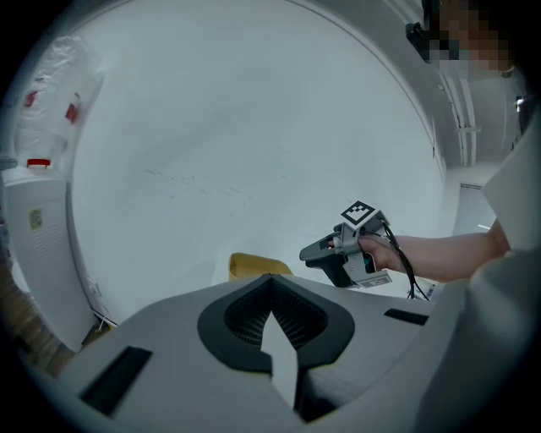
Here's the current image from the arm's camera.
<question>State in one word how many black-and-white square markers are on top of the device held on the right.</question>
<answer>One</answer>
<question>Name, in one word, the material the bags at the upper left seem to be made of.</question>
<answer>Plastic</answer>
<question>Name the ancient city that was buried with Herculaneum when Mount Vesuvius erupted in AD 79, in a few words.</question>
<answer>Pompeii, in Italy</answer>
<question>distance camera the spot at pixel (227, 203)
Report lengths in inches.</question>
<answer>13.9</answer>
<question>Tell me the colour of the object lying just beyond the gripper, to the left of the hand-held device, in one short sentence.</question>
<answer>It is yellow.</answer>
